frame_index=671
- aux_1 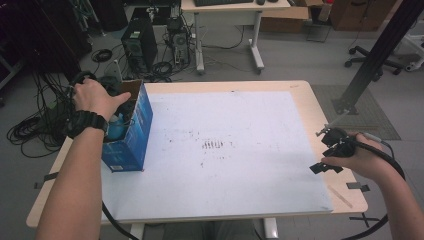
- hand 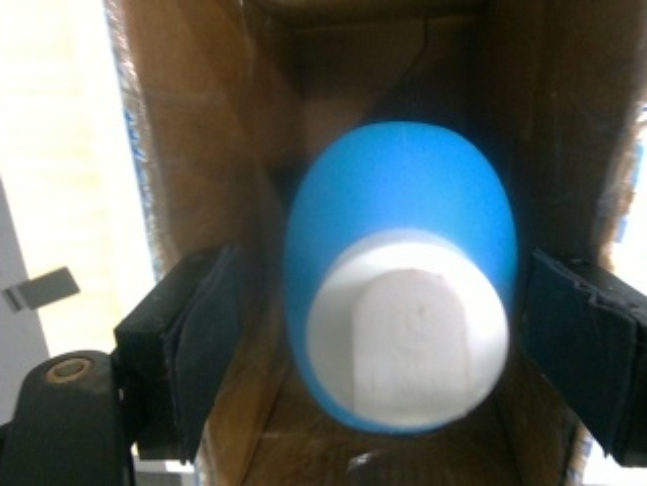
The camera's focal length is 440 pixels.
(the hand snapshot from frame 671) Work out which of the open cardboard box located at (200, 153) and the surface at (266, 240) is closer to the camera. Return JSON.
{"answer": "open cardboard box located at (200, 153)"}
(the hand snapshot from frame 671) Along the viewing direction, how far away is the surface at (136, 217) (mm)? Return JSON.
{"answer_mm": 289}
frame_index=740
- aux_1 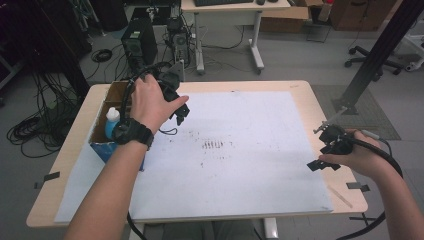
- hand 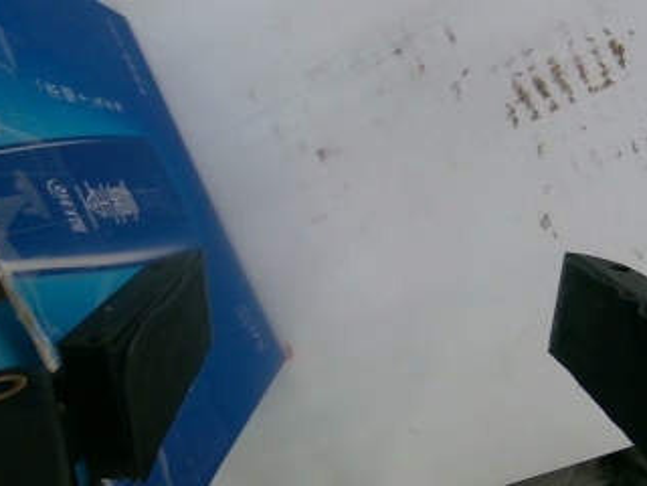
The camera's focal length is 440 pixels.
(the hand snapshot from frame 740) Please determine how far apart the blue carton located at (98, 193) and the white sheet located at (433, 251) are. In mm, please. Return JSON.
{"answer_mm": 191}
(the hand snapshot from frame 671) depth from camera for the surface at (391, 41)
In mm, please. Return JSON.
{"answer_mm": 228}
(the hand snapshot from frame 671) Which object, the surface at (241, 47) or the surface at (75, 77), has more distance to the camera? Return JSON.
{"answer": "surface at (75, 77)"}
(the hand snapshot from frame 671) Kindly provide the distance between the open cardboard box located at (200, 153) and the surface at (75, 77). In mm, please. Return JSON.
{"answer_mm": 209}
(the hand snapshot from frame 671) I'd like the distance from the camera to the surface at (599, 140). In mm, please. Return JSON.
{"answer_mm": 91}
